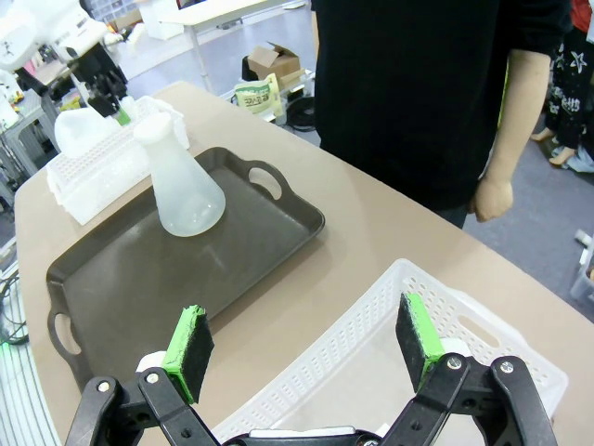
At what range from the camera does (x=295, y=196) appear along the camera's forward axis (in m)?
0.464

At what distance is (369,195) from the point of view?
485 millimetres

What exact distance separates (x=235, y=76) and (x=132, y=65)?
2163mm

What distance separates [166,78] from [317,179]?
3.546 meters

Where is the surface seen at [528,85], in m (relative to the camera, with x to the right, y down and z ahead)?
(0.337, -0.211, 0.376)

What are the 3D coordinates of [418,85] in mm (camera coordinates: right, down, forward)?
(169, -203, 421)

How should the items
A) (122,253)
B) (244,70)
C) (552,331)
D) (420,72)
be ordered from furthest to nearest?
(244,70) > (122,253) > (420,72) > (552,331)

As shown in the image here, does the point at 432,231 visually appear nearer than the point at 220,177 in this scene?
Yes

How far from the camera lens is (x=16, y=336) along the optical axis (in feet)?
1.825

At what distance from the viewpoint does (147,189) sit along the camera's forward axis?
523 millimetres

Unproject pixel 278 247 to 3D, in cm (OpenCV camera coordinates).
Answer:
(-2.5, 2.3, 44.4)

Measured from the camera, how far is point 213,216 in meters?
0.471

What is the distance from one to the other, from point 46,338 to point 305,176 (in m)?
0.493

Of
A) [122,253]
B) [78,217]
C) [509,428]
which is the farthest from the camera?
[78,217]

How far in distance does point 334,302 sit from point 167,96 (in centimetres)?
75.6

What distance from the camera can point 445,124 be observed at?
17.52 inches

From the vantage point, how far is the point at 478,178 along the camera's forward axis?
1.792 feet

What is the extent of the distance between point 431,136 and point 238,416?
44.8cm

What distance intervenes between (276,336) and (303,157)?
31.4 cm

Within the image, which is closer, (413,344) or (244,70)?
(413,344)

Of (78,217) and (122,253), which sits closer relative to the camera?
(122,253)

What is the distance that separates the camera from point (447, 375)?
3.21 inches

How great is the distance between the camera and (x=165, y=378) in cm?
8.8
